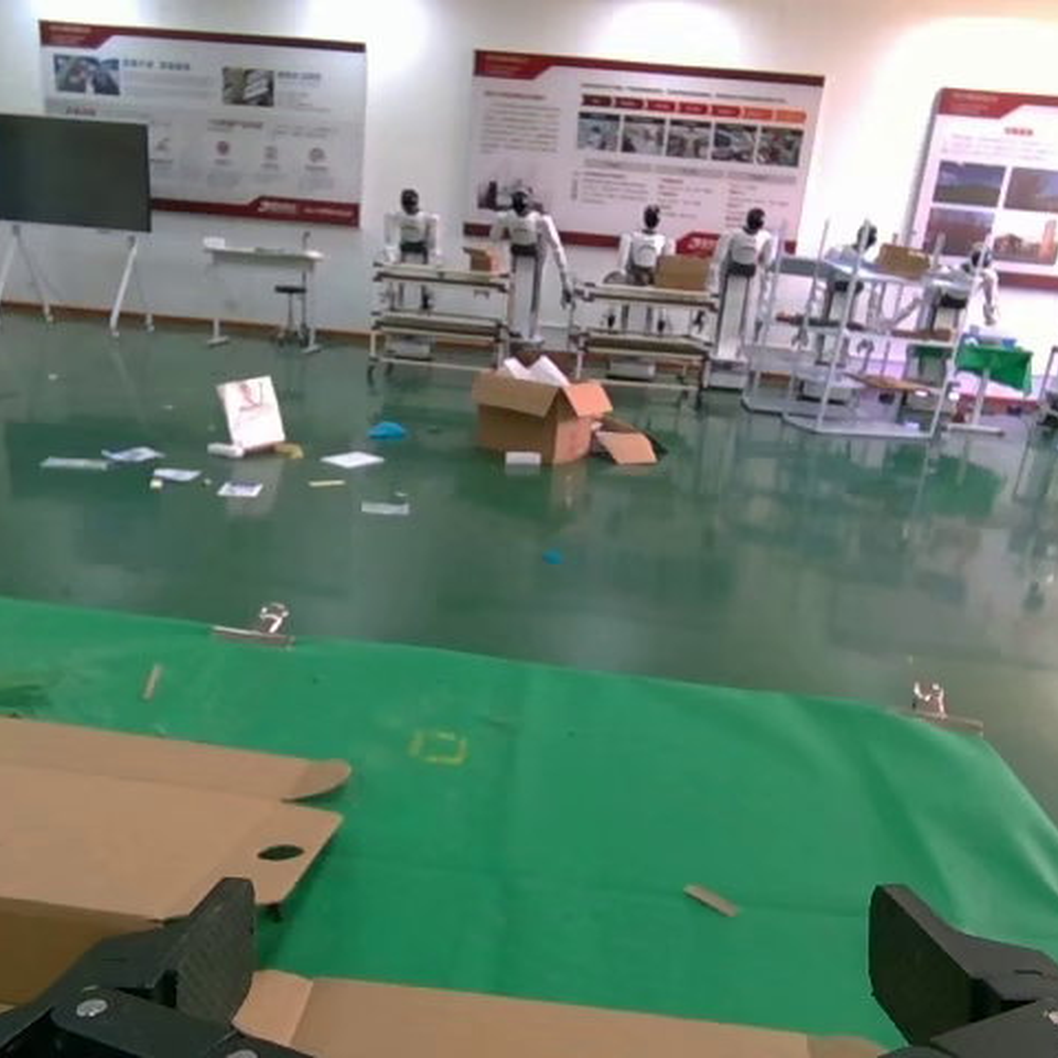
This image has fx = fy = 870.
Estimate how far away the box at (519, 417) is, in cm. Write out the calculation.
Actual size ≈ 57.8 cm
Opposite edges: (477, 413), (591, 424)
Size in pixels = √((591 - 477)² + (424 - 413)²) = 115 px
Distance from the camera = focal length · actual size / size in pixels = 870 · 57.8 / 115 = 437.3 cm
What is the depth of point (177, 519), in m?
3.30
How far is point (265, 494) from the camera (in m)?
3.66
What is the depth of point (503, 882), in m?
0.50
